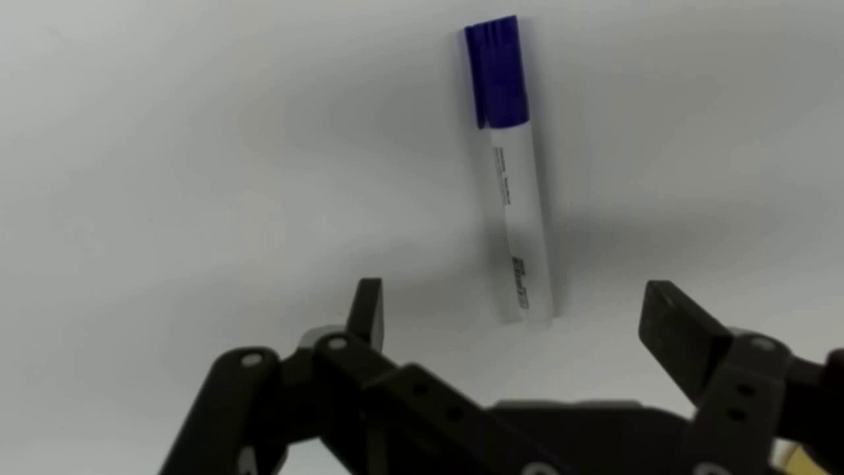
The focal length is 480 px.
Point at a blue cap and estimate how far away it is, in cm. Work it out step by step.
Location: (490, 35)
Edges: (472, 76), (522, 70)
Size in pixels = √((522 − 472)² + (76 − 70)²) = 50 px
True size ≈ 1.9 cm
Distance = focal length × true size ÷ size in pixels = 480 × 1.9 ÷ 50 = 18.2 cm
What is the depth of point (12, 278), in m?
0.220
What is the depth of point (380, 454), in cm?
9.9
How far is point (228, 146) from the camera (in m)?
0.197
